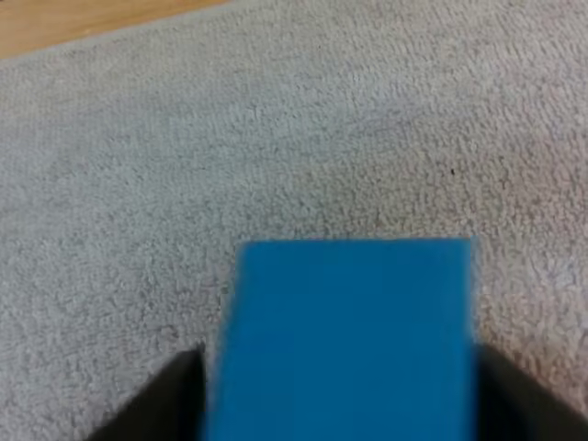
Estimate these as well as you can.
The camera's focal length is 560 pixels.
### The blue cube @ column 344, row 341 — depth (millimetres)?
It's about 92 millimetres away.

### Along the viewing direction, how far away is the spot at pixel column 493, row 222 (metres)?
Estimated at 0.177 metres.

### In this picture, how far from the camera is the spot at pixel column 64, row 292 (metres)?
The camera is 0.185 metres from the spot at pixel column 64, row 292.

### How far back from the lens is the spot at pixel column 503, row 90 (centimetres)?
About 19.8 centimetres from the camera.

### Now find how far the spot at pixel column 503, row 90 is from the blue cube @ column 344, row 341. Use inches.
approx 5.5 inches

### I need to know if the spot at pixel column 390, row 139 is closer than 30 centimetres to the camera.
Yes.

